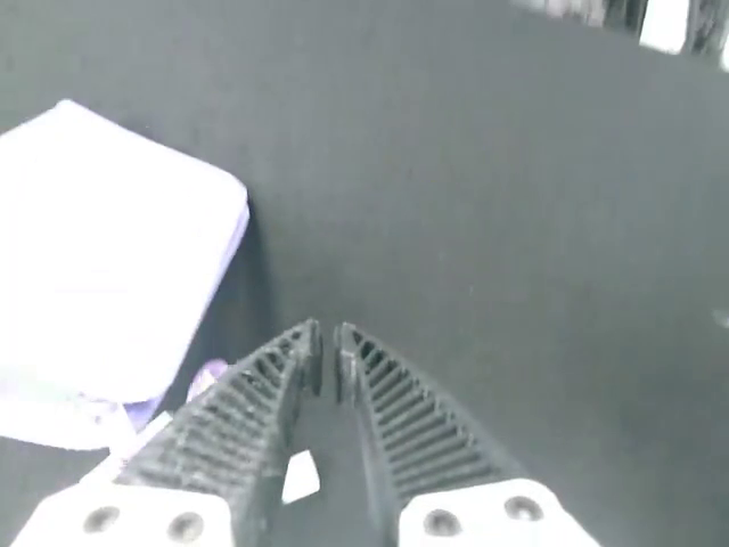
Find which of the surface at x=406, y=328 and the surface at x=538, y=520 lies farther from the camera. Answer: surface at x=406, y=328
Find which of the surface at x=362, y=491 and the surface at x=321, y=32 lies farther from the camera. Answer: surface at x=321, y=32
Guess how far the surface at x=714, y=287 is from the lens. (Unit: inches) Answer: 13.2
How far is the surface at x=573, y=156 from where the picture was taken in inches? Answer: 13.8
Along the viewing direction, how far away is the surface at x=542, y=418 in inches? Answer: 12.5
